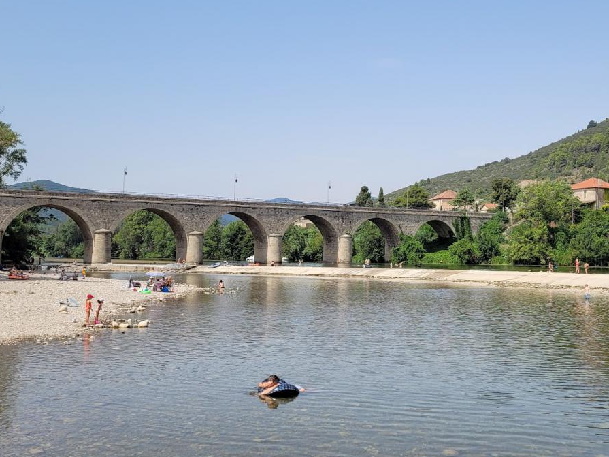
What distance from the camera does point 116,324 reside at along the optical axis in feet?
78.5

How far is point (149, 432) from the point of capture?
11.0 meters

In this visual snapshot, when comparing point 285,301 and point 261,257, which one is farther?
point 261,257

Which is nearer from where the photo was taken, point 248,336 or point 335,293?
point 248,336

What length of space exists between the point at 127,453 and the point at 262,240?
66.5 meters

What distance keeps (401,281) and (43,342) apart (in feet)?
131

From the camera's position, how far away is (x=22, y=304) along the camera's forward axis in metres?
28.7

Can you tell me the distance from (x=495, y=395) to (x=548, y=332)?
1072 centimetres

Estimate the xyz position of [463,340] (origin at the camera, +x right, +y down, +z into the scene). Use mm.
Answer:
(5395, 3781, 20841)

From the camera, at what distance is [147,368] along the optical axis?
53.6 feet

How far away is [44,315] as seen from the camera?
26164 mm

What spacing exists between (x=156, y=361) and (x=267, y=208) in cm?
5686

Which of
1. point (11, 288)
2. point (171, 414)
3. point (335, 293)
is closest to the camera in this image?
point (171, 414)

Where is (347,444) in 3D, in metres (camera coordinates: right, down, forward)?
(0.70, 3.51, 10.12)

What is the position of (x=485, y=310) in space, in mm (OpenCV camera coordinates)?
(9032, 4076, 30646)

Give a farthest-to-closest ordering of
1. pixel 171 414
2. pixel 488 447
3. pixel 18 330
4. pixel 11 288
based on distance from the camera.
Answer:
pixel 11 288 > pixel 18 330 > pixel 171 414 > pixel 488 447

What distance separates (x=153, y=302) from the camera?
3436 cm

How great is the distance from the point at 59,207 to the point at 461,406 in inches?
2259

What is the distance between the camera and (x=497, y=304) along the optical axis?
33.9 meters

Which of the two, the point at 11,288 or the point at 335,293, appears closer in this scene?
the point at 11,288

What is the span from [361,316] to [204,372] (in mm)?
13481

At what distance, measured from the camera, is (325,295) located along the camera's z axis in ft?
132

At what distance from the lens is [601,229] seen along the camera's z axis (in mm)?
70774
